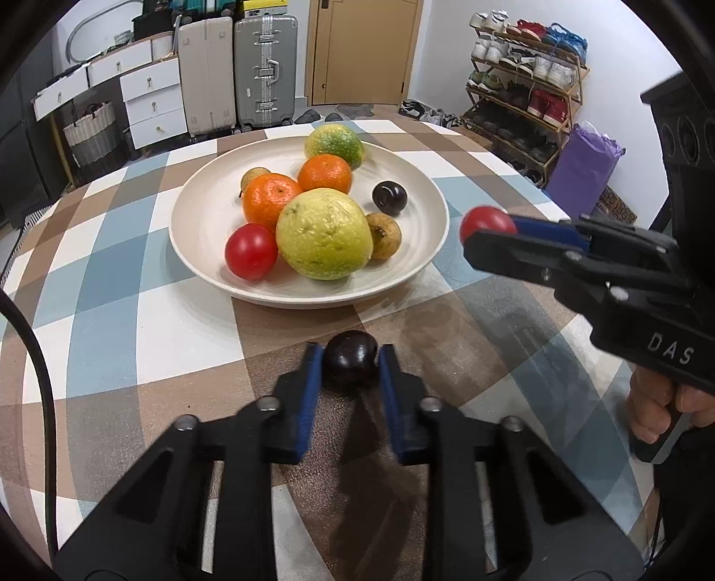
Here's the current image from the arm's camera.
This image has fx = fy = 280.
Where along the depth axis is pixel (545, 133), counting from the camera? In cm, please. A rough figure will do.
119
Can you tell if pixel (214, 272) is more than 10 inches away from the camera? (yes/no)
No
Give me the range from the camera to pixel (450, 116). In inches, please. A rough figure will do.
69
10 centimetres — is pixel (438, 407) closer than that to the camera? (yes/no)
Yes
